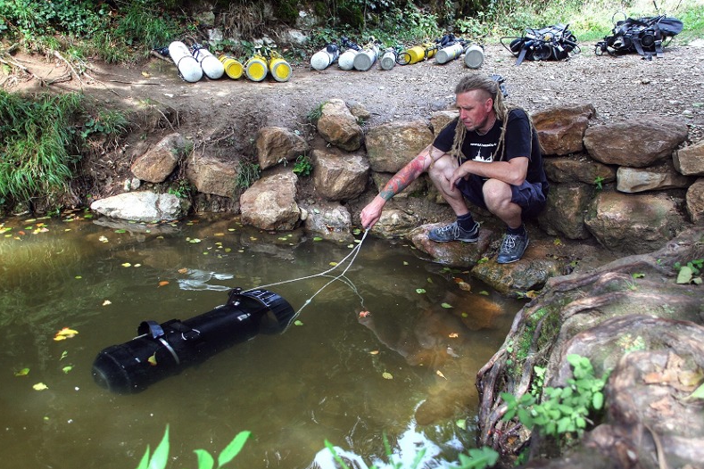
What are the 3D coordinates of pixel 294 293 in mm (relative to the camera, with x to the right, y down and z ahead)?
(-442, 453, 3868)

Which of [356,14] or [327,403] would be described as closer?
[327,403]

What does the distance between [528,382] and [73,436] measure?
2.21m

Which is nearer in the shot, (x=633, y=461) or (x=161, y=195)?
(x=633, y=461)

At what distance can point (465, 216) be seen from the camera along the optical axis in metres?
4.38

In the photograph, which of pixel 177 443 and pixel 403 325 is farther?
pixel 403 325

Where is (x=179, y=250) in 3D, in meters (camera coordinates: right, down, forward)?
(-1.58, 0.14, 4.65)

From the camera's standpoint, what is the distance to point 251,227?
16.7ft

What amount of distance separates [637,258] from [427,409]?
4.98 feet

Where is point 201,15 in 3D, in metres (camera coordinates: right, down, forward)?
(-2.29, -3.33, 7.71)

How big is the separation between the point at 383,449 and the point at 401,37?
782cm

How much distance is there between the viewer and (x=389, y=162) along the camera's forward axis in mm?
5121

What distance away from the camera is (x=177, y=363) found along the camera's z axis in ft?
9.33

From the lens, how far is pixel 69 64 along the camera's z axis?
6.24m

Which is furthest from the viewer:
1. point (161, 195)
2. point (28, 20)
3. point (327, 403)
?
point (28, 20)

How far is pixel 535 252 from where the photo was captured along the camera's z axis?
14.0 feet

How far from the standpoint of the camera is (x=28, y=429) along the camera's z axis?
2.53 meters

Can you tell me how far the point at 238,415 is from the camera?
2663 millimetres

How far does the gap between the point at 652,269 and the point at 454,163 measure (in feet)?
5.75

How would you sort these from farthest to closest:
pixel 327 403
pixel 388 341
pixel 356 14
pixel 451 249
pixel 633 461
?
pixel 356 14 → pixel 451 249 → pixel 388 341 → pixel 327 403 → pixel 633 461

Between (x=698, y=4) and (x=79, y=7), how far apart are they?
11.0m

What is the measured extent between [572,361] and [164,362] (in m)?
2.08

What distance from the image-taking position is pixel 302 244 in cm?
479
